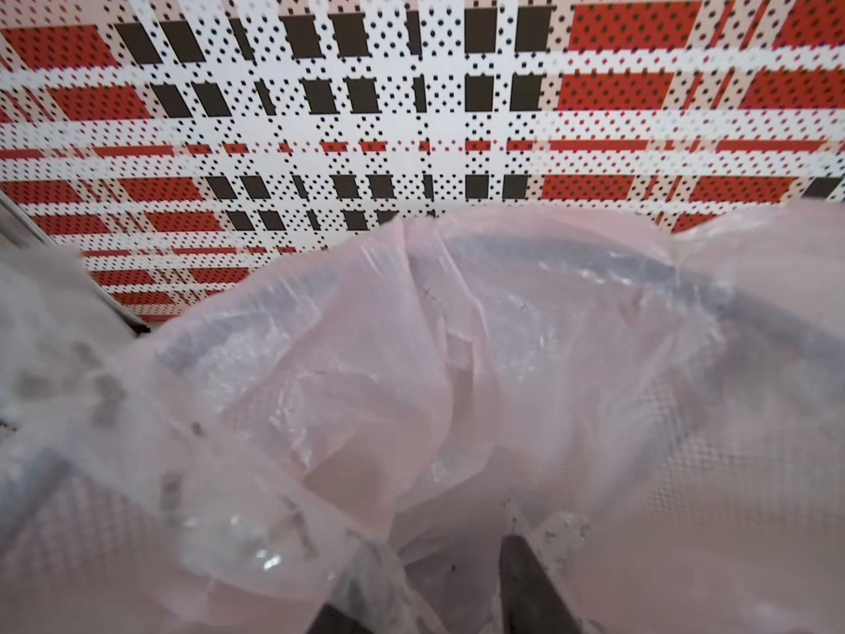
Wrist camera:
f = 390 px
Prompt: In this image, is the liner seen at (419, 356) less than 30 mm from the tips of the fingers?
Response: No.

